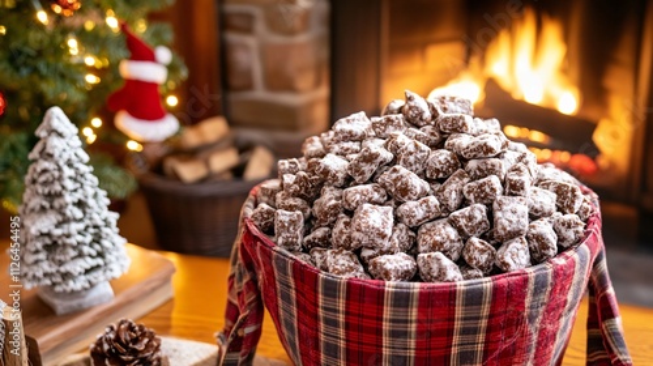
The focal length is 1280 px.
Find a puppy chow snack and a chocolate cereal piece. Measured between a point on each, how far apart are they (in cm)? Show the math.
Puppy chow snack: pixel (421, 196), depth ≈ 73.7 cm
Chocolate cereal piece: pixel (404, 183), depth ≈ 73.4 cm
Difference in the image plane ≈ 1.2 cm
Depth difference = 73.7 − 73.4 = 0.3 cm
Total distance = √(difference in the image plane² + depth difference²) = √(1.2² + 0.3²) = 1.2 cm
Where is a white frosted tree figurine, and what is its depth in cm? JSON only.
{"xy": [67, 222], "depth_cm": 84.1}
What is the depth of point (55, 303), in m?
0.85
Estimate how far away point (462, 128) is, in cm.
75.3
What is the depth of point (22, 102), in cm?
117.3
